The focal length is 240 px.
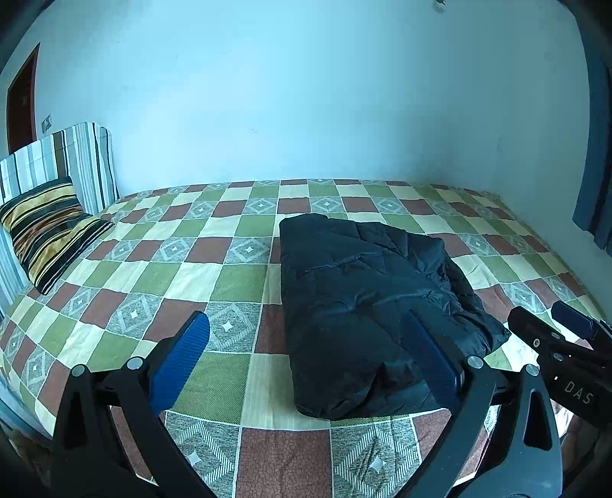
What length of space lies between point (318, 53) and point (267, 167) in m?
0.500

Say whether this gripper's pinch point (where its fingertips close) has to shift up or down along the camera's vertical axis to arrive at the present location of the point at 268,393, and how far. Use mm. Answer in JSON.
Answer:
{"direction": "down", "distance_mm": 143}

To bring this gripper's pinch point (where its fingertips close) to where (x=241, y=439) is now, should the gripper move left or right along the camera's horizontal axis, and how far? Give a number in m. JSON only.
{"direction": "left", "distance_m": 0.071}

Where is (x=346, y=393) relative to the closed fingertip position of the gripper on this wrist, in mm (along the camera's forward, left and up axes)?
(57, -38, -99)

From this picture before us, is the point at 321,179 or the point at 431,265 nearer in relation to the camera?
the point at 431,265

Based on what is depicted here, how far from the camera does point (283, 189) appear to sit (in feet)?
2.612

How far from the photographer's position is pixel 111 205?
828 millimetres

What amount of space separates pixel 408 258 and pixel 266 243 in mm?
323

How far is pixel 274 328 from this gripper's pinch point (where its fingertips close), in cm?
23.7

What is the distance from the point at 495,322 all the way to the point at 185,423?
40.9cm

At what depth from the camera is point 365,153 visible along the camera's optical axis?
84.6 cm

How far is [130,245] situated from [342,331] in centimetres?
63.0

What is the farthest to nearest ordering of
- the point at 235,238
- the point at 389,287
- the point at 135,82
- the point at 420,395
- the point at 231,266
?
1. the point at 135,82
2. the point at 235,238
3. the point at 231,266
4. the point at 389,287
5. the point at 420,395

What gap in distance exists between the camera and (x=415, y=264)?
32.9 cm

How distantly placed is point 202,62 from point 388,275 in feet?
3.223

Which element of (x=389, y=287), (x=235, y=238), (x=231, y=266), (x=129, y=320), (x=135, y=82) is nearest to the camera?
(x=389, y=287)

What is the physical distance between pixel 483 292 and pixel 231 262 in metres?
0.536

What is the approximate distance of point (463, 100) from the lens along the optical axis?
0.683 metres

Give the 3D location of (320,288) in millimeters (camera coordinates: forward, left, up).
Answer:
(298, -19, -50)

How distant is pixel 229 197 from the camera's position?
30.00 inches

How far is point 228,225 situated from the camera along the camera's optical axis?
60.8 cm

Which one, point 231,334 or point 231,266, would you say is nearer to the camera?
point 231,334

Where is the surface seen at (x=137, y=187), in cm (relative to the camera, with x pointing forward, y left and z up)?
(91.8, 83.1, 30.4)

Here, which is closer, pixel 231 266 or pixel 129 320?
pixel 129 320

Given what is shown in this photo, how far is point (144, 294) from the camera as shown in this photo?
39.3cm

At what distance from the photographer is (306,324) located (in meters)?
0.260

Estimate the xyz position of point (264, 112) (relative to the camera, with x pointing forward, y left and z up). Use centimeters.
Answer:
(77.4, 15.4, 51.5)
